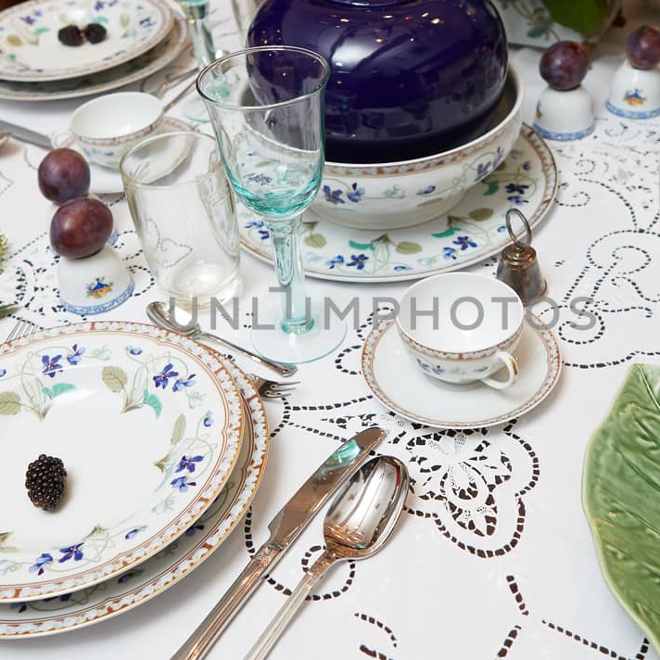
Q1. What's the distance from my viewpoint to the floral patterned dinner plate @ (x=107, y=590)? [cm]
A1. 54.1 cm

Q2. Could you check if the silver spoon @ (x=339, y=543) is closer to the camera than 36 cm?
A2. No

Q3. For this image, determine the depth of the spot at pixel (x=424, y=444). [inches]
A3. 24.4 in

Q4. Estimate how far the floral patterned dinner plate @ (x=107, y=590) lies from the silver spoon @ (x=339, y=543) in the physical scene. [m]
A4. 0.116 m

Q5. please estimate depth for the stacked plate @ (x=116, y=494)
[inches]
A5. 23.3 in

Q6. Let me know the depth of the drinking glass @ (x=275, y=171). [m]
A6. 0.646 m

